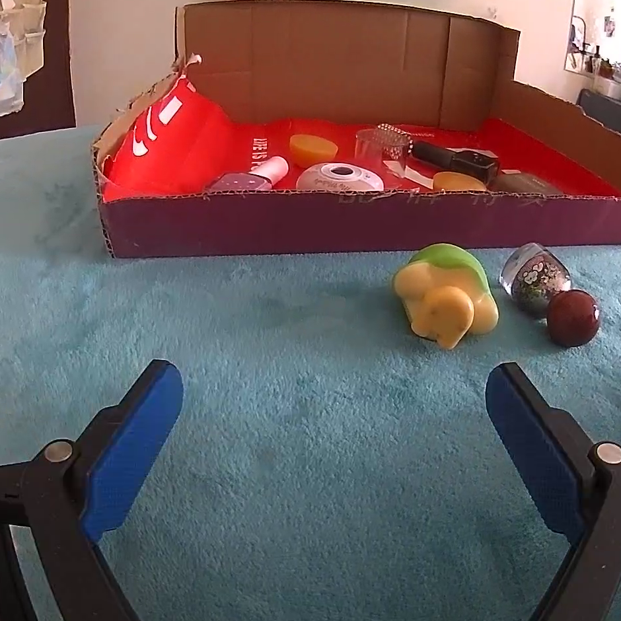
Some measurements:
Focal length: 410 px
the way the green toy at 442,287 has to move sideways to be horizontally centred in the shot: left.
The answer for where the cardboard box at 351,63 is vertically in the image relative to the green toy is up.
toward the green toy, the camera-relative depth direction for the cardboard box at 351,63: closer
